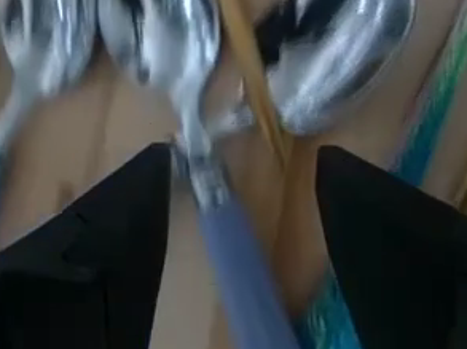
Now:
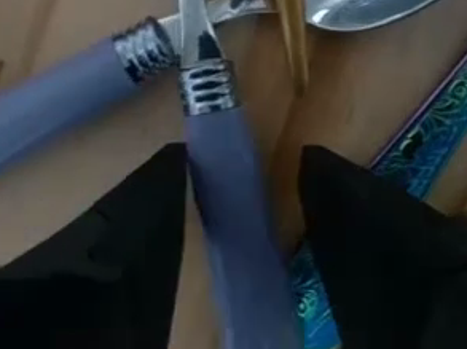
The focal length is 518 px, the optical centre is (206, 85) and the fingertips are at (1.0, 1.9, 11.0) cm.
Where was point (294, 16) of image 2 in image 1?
[269, 121]
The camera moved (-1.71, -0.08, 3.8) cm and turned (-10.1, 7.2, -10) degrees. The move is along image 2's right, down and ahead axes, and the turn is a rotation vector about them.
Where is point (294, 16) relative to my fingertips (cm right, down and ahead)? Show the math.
Match in image 1: (269, 121)
Lens distortion: small
Without the rotation = (269, 121) rotated by (10.1, -7.2, 10) degrees = (205, 35)
Shift in x = 205 - 294 = -89 px
Pixels from centre = 205 - 206 = -1 px
Depth = (focal length · move right - pixels from centre · move ahead) / shift = (518 · (-1.71) - (-1) · 3.8) / (-89) = (-885.78 - (-3.8)) / (-89) = -881.98 / (-89) = 9.9 cm
Right of the camera = (x - centre x) · depth / focal length = (294 - 206) · 9.9 / 518 = 1.7 cm
Down from the camera = (y - centre y) · depth / focal length = (16 - 85) · 9.9 / 518 = -1.3 cm
Offset = (right, down, depth) - fingertips = (1.7, -1.3, 9.9) - (1.0, 1.9, 11.0) = (0.7, -3.2, -1.1) cm
If I closed now, would that point be between the fingertips? no
